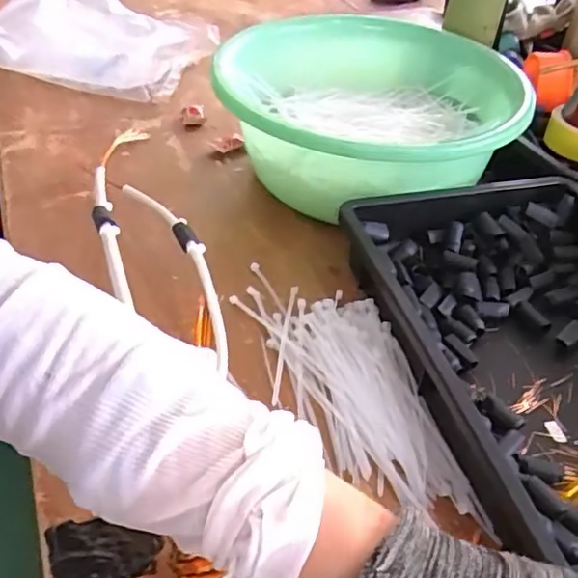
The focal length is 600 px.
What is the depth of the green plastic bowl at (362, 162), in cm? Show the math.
Opposite edges: (215, 93), (535, 93)
Real size ≈ 33.8 cm
Size in pixels = 535 - 215 = 320 px
Depth = focal length × real size / size in pixels = 600 × 33.8 / 320 = 63.4 cm
